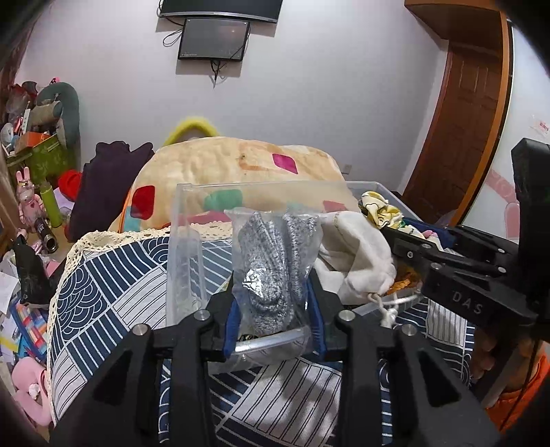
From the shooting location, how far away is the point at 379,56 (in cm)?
114.0

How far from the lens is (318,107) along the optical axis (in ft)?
4.459

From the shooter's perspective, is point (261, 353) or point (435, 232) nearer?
point (261, 353)

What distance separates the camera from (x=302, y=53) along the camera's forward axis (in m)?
1.070

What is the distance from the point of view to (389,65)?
1.197 metres

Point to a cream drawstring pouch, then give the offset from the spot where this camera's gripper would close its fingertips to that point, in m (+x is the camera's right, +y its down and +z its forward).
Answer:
(354, 254), offset (0.056, -0.012, 0.010)

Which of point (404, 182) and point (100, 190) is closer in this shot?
point (100, 190)

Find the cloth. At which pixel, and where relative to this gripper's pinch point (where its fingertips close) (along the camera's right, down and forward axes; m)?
(380,209), offset (0.085, -0.045, 0.026)

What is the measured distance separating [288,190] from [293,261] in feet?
0.419

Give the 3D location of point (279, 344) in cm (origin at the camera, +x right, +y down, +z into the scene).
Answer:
(0.2, 6.0, 9.2)

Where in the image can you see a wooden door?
(467, 113)

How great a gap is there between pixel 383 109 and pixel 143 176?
1838 mm

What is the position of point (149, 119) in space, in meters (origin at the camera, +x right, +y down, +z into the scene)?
(-0.828, -0.673, 1.083)

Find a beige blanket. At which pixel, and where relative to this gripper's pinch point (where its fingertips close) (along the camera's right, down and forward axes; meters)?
(240, 161), offset (-0.105, -0.217, 0.479)

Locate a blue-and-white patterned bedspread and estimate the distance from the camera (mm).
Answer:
(113, 285), 165 mm

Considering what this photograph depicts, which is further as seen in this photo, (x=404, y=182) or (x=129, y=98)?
(x=404, y=182)

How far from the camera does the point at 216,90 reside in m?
1.117

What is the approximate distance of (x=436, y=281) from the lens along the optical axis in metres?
0.082

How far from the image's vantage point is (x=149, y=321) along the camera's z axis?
0.487ft

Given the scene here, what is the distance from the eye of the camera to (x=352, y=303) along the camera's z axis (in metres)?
0.128

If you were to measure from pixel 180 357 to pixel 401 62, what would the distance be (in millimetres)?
2138

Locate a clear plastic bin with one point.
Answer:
(193,248)

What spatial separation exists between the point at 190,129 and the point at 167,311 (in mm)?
1388
